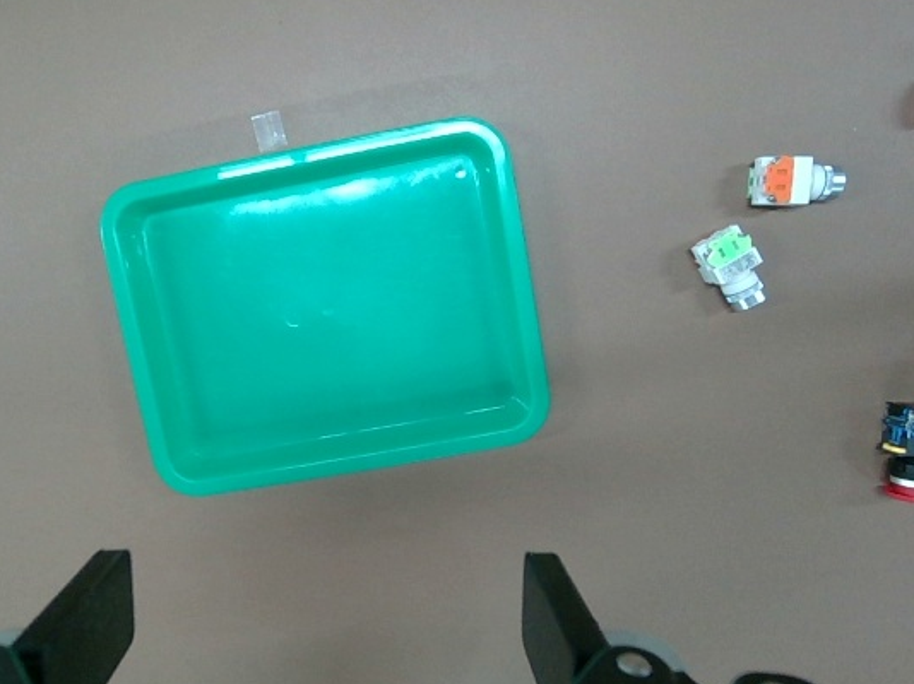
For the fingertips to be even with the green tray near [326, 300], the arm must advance 0.402m.
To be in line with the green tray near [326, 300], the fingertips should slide 0.029m to the left.
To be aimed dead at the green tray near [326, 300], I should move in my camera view up.
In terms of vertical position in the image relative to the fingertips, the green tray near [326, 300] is further up.
